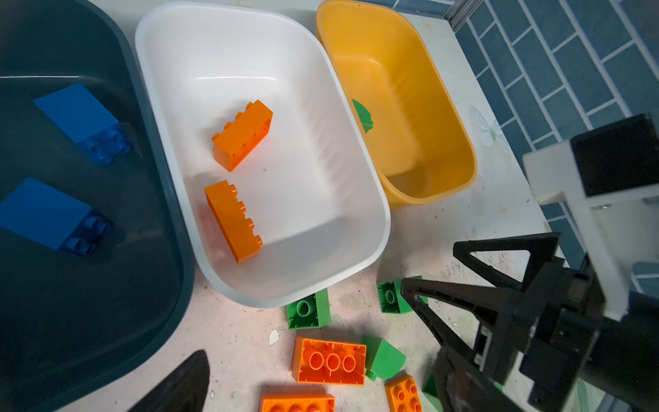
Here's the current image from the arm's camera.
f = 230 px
Of the small blue block seen at [72, 106] and the yellow tub seen at [417, 140], which would the gripper's fingertips have to travel farther to reach? Return JSON.
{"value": "yellow tub"}
hey, in this photo is the small blue block seen at [72, 106] on the left or right side of the white tub seen at [220, 57]? Return JSON.
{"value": "left"}
Relative to the photo, should the yellow tub seen at [417, 140] be pushed down or up so it arrives at the white tub seen at [220, 57]? Return JSON.
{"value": "up"}
Does forward motion of 410 millimetres put the gripper's fingertips on the far side of the point level with the white tub seen at [220, 57]? Return JSON.
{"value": true}
